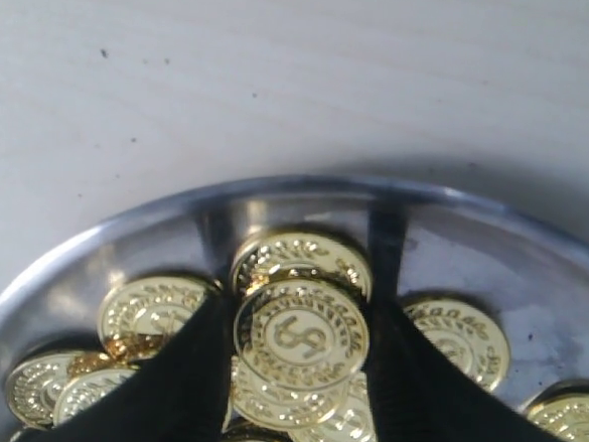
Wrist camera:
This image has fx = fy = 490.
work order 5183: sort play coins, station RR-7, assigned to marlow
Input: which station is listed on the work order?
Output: station RR-7
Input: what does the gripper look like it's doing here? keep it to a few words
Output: picking up a gold coin
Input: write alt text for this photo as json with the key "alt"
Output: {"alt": "dark gripper fingers around a shiny gold coin with a dollar sign, above more coins in a round metal dish on a pale surface"}
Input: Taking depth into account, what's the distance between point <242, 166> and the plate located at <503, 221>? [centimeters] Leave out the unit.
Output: 6.0
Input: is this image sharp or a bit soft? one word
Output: soft
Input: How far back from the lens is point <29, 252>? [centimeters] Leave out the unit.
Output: 13.0
